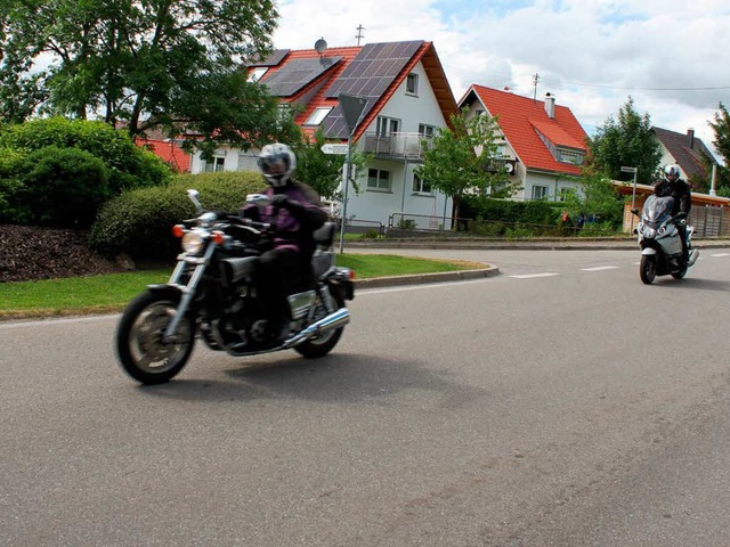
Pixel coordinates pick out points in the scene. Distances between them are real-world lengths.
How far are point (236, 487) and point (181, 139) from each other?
28007mm

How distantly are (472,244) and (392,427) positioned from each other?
2372 centimetres

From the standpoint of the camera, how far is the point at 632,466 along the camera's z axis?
15.8 ft

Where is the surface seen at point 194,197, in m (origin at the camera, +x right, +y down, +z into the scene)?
(-1.22, -0.54, 6.18)

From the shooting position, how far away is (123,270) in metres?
12.4

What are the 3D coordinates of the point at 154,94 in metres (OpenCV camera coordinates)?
(-6.57, -5.61, 26.91)

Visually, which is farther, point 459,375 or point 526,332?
point 526,332

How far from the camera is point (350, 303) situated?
10734 mm

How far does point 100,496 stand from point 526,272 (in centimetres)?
1361

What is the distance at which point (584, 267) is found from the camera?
18500 millimetres

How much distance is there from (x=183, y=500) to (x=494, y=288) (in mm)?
9806

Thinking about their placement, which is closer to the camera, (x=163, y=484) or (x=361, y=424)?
(x=163, y=484)

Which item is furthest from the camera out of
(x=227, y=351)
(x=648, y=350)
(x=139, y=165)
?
(x=139, y=165)

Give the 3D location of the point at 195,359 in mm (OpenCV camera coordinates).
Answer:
(-1364, 693, 6938)

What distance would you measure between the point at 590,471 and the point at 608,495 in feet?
1.12

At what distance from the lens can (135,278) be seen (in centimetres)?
1169

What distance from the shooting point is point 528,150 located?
55.3 m

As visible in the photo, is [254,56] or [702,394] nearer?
[702,394]

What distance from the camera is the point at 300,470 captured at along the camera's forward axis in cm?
445

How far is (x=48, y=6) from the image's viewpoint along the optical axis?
1054 inches

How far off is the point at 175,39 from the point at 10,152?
51.8 feet

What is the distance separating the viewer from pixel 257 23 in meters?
29.2

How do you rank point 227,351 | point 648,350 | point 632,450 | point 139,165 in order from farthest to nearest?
1. point 139,165
2. point 648,350
3. point 227,351
4. point 632,450
